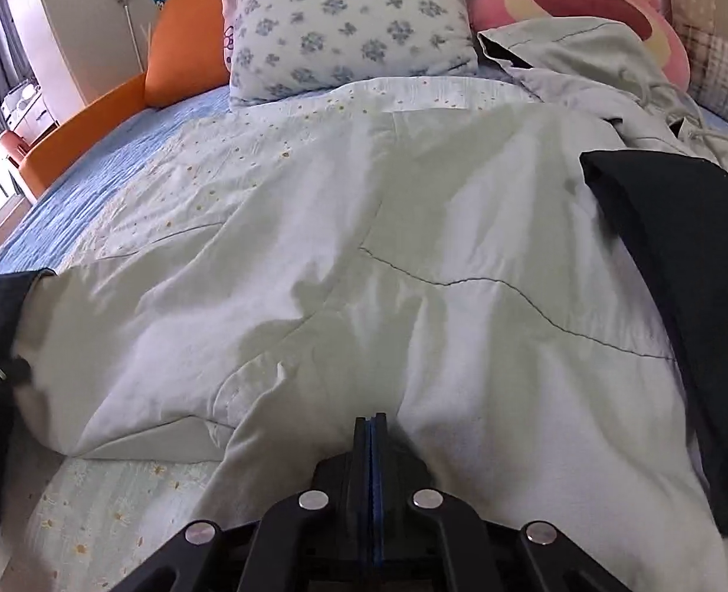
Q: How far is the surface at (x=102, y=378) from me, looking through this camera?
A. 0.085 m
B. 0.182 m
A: B
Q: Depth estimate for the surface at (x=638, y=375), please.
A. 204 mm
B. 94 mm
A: B
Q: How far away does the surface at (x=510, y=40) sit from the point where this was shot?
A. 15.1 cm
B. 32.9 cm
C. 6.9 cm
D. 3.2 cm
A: B
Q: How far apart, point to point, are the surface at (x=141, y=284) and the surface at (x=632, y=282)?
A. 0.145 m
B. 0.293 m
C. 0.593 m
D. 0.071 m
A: B
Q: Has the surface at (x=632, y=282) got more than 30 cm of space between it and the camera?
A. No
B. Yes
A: A
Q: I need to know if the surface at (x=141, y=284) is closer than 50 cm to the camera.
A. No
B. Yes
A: B
